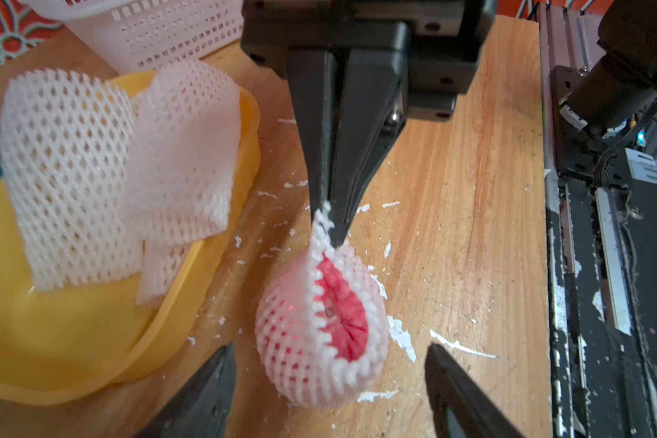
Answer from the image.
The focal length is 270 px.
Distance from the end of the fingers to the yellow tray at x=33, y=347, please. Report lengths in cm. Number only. 24.3
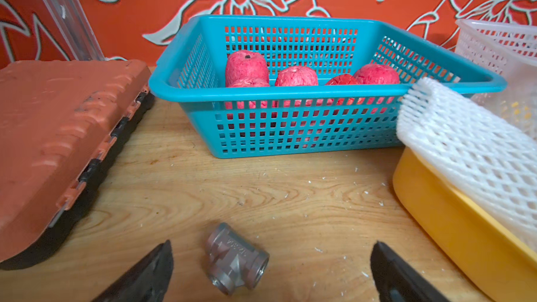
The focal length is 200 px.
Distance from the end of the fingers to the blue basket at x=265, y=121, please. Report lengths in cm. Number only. 12.2
